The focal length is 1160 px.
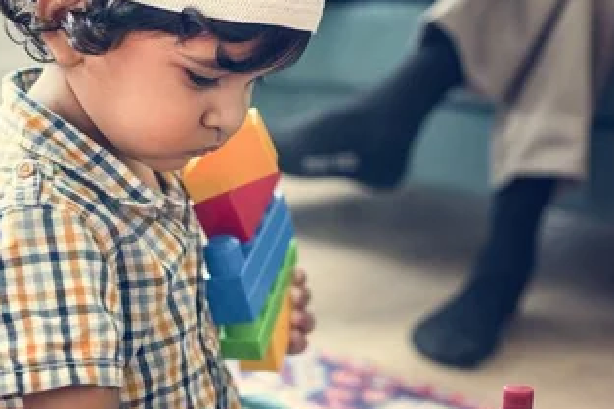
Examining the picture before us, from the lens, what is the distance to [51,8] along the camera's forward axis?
22.8 inches

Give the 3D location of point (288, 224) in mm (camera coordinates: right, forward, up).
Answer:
(-13, 804, -13)

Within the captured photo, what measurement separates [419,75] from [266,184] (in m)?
0.60

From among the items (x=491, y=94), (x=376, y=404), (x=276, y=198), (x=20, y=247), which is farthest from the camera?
(x=491, y=94)

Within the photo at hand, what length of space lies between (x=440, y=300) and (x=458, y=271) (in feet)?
0.50

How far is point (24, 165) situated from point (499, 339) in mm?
802

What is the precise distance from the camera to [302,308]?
0.83 m

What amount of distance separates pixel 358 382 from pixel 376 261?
49 centimetres

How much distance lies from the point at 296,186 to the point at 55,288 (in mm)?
1531

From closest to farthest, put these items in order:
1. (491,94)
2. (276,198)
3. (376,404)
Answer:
(276,198)
(376,404)
(491,94)

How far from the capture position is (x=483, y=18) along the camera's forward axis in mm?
1297

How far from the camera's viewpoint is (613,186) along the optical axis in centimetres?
140

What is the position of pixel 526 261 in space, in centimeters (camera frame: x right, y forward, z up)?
(24, 131, -6)

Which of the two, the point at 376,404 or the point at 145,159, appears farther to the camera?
the point at 376,404

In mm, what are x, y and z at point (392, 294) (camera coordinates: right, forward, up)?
(105, 1455, -112)

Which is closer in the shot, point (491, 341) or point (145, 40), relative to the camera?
point (145, 40)

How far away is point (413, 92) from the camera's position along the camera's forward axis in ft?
4.31

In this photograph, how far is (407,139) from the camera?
4.35 feet

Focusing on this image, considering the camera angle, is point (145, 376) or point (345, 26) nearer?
point (145, 376)

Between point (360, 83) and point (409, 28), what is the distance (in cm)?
12

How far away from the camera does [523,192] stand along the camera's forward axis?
4.25 feet

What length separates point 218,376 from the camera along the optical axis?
70cm

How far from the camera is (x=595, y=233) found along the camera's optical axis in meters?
1.90
